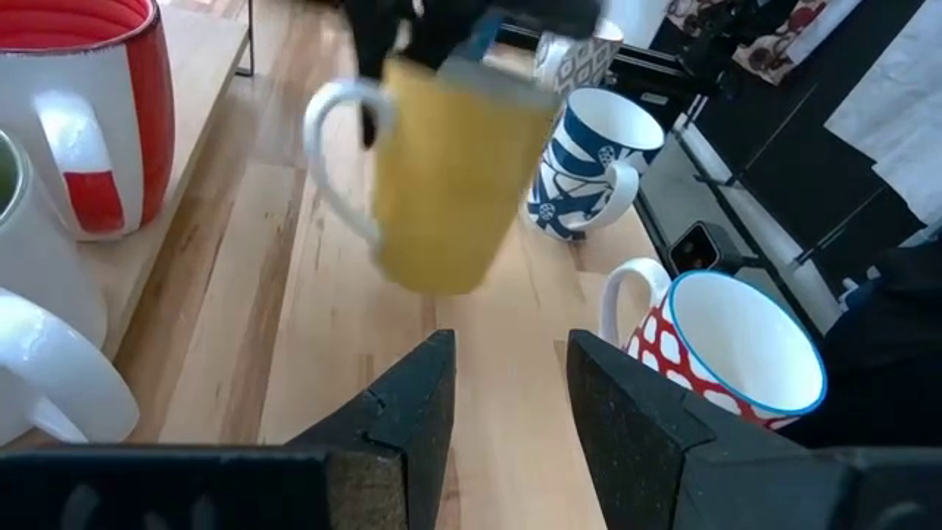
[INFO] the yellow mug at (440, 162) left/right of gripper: left
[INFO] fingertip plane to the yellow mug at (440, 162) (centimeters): 13.2
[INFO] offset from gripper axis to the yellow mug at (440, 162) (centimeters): left by 2.6; up by 2.6
